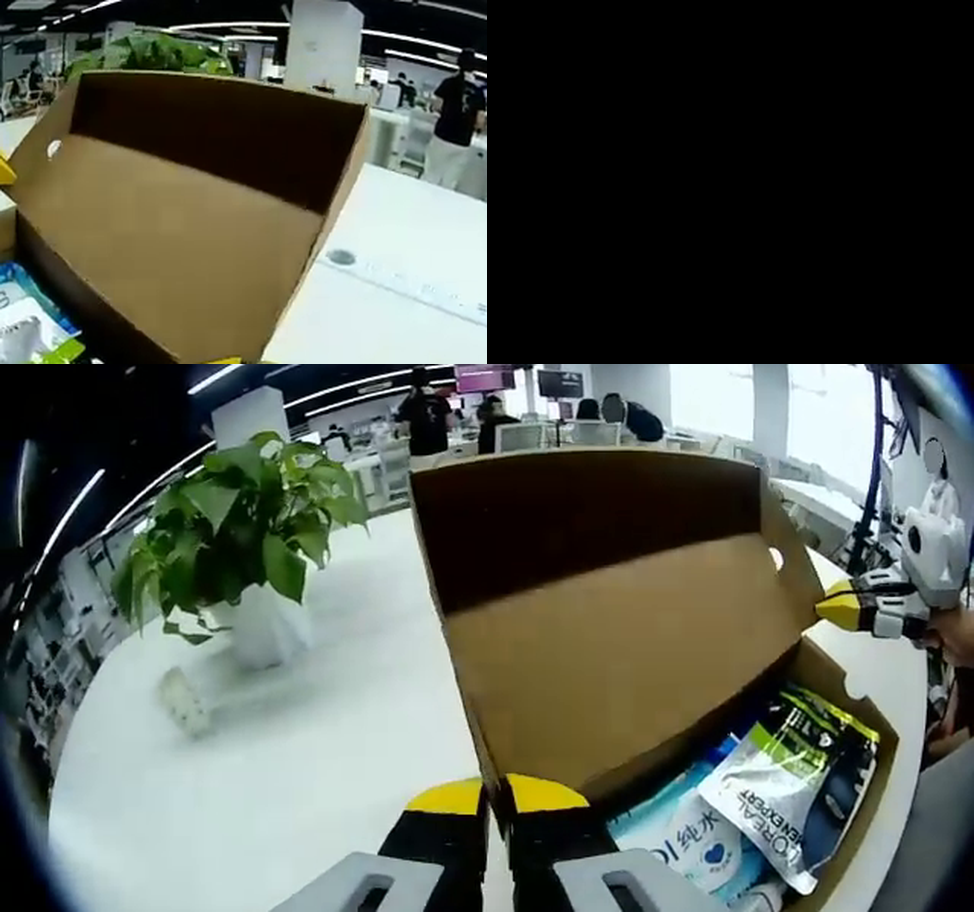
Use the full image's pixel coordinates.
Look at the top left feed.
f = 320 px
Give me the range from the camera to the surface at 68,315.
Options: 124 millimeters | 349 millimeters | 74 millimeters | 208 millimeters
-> 208 millimeters
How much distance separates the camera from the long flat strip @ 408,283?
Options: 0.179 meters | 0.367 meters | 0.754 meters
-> 0.367 meters
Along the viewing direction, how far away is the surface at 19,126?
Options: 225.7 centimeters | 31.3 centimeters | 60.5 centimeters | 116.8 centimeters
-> 116.8 centimeters
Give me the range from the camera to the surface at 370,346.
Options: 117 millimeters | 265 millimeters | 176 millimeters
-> 265 millimeters
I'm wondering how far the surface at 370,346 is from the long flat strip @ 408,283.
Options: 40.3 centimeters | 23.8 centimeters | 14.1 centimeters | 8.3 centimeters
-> 14.1 centimeters
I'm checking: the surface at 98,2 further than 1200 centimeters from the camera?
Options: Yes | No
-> No
